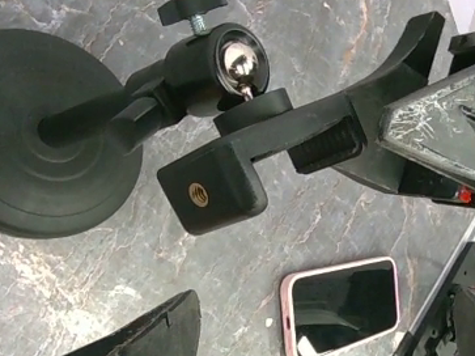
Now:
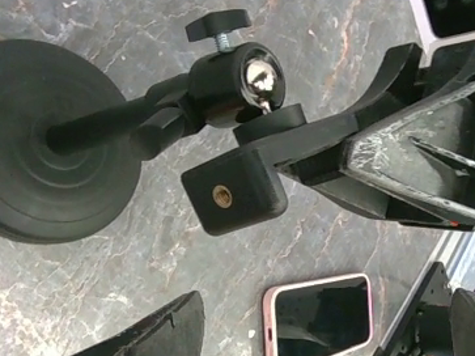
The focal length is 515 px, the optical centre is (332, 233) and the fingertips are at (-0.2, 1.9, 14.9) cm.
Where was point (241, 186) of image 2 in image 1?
[216, 183]
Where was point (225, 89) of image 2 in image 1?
[202, 76]
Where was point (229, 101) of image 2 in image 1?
[209, 88]
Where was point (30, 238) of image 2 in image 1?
[28, 234]
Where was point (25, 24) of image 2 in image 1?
[14, 12]
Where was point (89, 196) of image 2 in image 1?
[87, 188]
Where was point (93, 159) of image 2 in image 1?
[90, 149]
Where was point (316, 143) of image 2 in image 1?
[301, 131]
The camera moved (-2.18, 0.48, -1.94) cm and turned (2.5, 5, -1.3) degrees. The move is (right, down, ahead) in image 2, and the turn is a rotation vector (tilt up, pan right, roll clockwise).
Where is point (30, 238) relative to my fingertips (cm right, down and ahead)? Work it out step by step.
In image 1: (28, 234)
Lens distortion: small
Corrected for the turn = (28, 234) rotated by (-2.5, -5, 1.3) degrees = (-37, 249)
Shift in x = -37 − 30 = -67 px
Pixels from centre = -37 − 332 = -369 px
Depth = (focal length × move right − pixels from centre × move ahead) / shift = (515 × (-2.18) − (-369) × (-1.94)) / (-67) = (-1122.7 − 715.86) / (-67) = -1838.56 / (-67) = 27.4 cm
Right of the camera ≈ -16.2 cm
Down from the camera ≈ 0.3 cm
From the fingertips = (right, down, depth) − fingertips = (-16.2, 0.3, 27.4) − (-0.2, 1.9, 14.9) = (-16.0, -1.6, 12.5) cm
Between the fingers? no
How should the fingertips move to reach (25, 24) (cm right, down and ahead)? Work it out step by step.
In image 1: (14, 12)
Lens distortion: small
Corrected for the turn = (14, 12) rotated by (-2.5, -5, 1.3) degrees = (-40, 18)
Shift in x = -40 − 25 = -65 px
Pixels from centre = -40 − 332 = -372 px
Depth = (focal length × move right − pixels from centre × move ahead) / shift = (515 × (-2.18) − (-372) × (-1.94)) / (-65) = (-1122.7 − 721.68) / (-65) = -1844.38 / (-65) = 28.4 cm
Right of the camera ≈ -17.2 cm
Down from the camera ≈ -11.7 cm
From the fingertips = (right, down, depth) − fingertips = (-17.2, -11.7, 28.4) − (-0.2, 1.9, 14.9) = (-17.0, -13.6, 13.5) cm
Between the fingers? no
